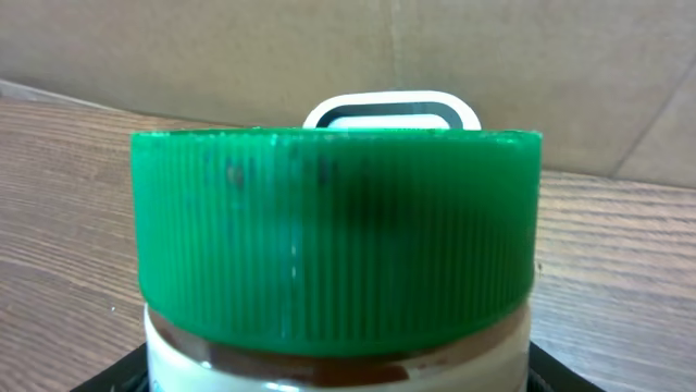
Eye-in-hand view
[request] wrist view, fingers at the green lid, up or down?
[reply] Up
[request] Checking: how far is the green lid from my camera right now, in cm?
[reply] 5.1 centimeters
